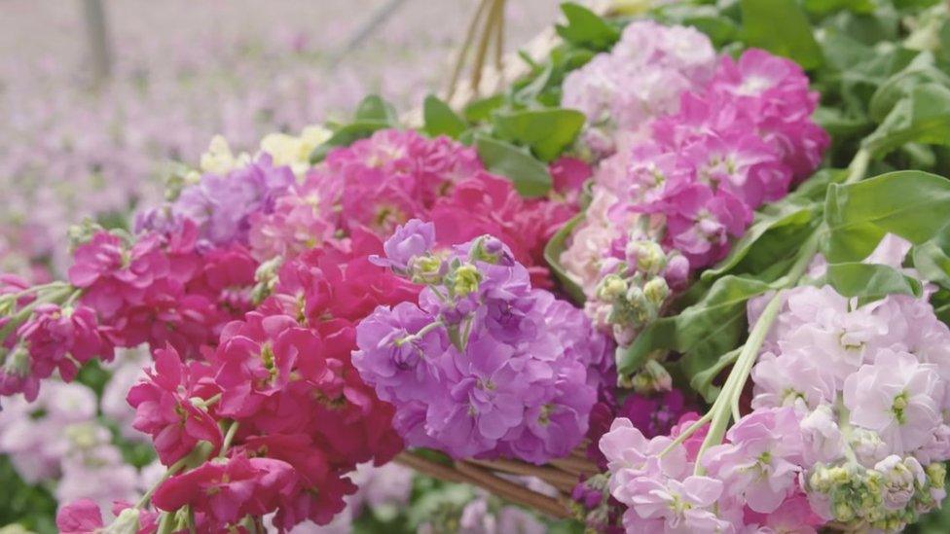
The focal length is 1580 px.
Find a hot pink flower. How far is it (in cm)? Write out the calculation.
Position in the image: (228, 489)
Edge pixels: (152, 499), (295, 480)
Span in pixels = √((295 − 152)² + (499 − 480)²) = 144 px
Real span ≈ 6.3 cm
Distance from the camera = focal length × real span / span in pixels = 1580 × 6.3 / 144 = 69.1 cm
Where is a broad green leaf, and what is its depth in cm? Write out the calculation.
Position in the image: (697, 328)
Edge pixels: (621, 373), (769, 285)
Span in pixels = √((769 − 621)² + (373 − 285)²) = 172 px
Real span ≈ 8.6 cm
Distance from the camera = focal length × real span / span in pixels = 1580 × 8.6 / 172 = 79.0 cm
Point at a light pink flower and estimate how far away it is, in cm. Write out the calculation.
Position in the image: (895, 400)
Edge pixels: (860, 369), (932, 432)
Span in pixels = √((932 − 860)² + (432 − 369)²) = 96 px
Real span ≈ 4.2 cm
Distance from the camera = focal length × real span / span in pixels = 1580 × 4.2 / 96 = 69.1 cm
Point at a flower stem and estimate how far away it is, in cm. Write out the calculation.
Position in the image: (760, 330)
Edge pixels: (696, 473), (862, 149)
Span in pixels = √((862 − 696)² + (473 − 149)²) = 364 px
Real span ≈ 16.9 cm
Distance from the camera = focal length × real span / span in pixels = 1580 × 16.9 / 364 = 73.4 cm
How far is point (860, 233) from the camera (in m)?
0.775
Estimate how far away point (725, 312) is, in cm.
78.9
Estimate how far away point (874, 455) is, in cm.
66.9
